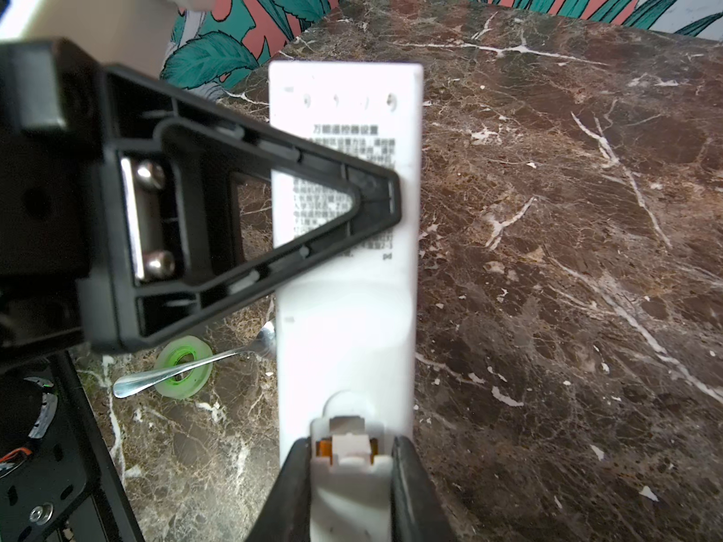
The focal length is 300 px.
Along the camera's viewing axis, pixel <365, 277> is 0.097 meters out.
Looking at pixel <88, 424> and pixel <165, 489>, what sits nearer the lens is pixel <165, 489>.
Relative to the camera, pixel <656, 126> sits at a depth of 0.320 meters.
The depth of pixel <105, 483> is 0.232 meters.
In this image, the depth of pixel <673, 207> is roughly 0.274 meters.
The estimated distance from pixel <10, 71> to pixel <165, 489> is 0.269 meters.
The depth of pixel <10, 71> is 0.060 meters.
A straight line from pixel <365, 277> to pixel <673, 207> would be 0.324 meters long.
